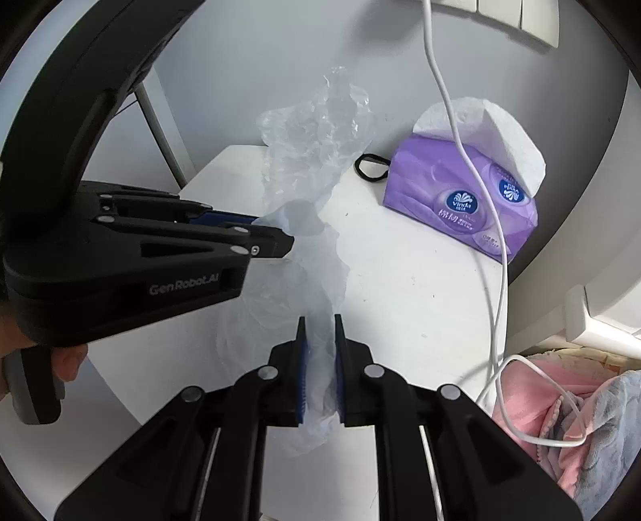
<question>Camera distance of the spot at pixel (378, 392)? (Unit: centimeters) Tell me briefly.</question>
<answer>Maybe 6.2 cm.</answer>
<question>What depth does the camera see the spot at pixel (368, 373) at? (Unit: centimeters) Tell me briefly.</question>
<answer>6.8 cm.</answer>
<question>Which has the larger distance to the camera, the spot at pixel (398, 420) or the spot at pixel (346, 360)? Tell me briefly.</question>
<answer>The spot at pixel (346, 360), by depth.</answer>
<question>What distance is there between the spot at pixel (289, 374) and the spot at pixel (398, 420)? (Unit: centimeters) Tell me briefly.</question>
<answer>Somewhere around 3.8 cm.</answer>
